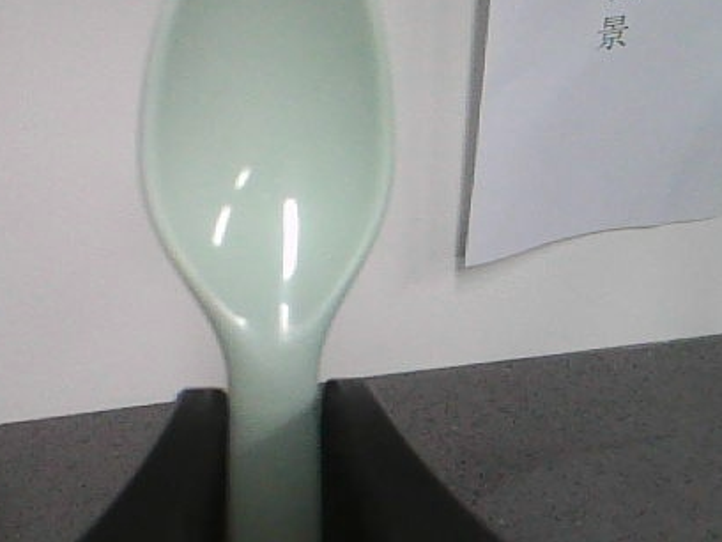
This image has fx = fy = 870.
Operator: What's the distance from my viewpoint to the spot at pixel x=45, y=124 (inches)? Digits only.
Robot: 22.2
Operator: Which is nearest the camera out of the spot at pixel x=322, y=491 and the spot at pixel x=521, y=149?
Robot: spot at pixel x=322, y=491
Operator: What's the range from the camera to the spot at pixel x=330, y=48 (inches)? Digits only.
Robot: 5.2
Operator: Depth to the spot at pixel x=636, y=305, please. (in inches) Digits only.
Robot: 28.8
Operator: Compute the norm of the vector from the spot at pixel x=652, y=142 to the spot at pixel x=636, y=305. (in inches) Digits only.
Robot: 5.9
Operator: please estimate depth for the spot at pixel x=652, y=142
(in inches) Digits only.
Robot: 25.2
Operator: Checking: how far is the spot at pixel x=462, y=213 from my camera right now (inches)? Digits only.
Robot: 25.7
